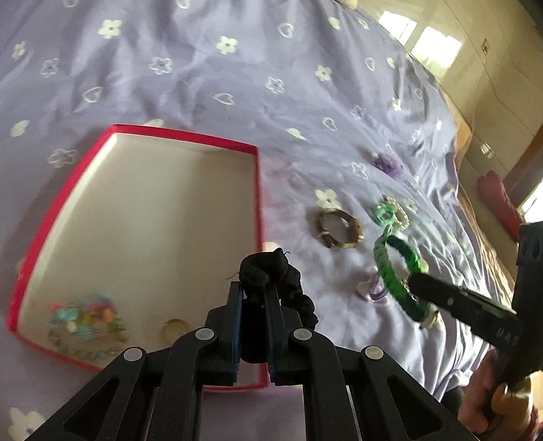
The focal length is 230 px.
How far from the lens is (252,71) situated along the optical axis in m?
0.43

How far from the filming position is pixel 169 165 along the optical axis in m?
0.27

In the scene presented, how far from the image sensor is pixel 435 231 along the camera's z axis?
43.2 centimetres

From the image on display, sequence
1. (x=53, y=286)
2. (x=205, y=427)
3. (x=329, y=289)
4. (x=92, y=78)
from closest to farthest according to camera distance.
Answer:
(x=205, y=427), (x=53, y=286), (x=329, y=289), (x=92, y=78)

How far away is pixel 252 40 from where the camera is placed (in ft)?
1.30

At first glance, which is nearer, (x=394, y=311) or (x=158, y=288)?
(x=158, y=288)

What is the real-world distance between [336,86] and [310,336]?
60.0cm

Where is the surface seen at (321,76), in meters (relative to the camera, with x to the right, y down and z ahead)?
(0.130, -0.355, 0.492)

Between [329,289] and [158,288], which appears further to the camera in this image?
[329,289]

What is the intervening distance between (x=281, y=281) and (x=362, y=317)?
0.530ft

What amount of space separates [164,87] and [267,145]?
0.22 metres

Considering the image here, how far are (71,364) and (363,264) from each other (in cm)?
32.9

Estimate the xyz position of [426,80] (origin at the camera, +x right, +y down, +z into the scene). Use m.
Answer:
(0.566, -0.502, 0.589)

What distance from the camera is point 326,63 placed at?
476 millimetres

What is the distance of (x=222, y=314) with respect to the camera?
9.0cm

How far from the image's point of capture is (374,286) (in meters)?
0.25

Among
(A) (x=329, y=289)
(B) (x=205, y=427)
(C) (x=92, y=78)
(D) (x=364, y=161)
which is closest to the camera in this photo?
(B) (x=205, y=427)

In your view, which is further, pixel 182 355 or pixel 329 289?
pixel 329 289

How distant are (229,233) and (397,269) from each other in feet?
0.82

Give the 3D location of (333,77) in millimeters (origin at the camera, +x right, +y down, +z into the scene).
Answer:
(162, -359, 497)

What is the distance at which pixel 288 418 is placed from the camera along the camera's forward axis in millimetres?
120

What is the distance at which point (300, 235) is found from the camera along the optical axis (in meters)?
0.28

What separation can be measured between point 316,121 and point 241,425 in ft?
1.72
